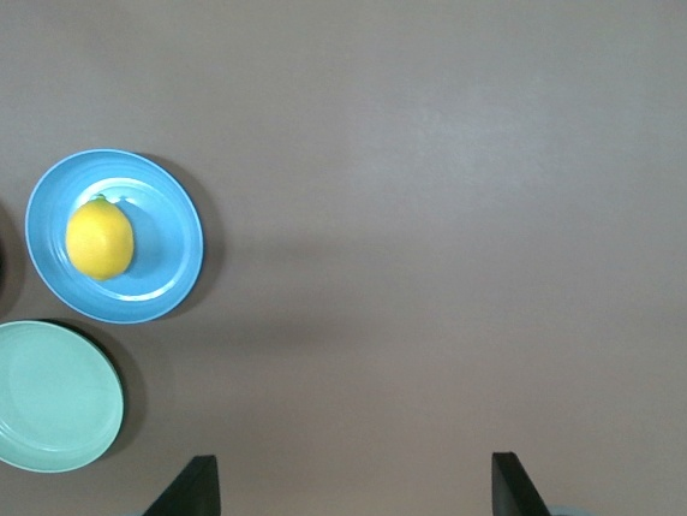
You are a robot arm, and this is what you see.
**Question:** Find the true width of the blue plate at (x=161, y=276). I need it in m. Number only.
**Answer:** 0.197

**Question:** What is the depth value of the blue plate at (x=161, y=276) (m)? Number only.
**Answer:** 0.543

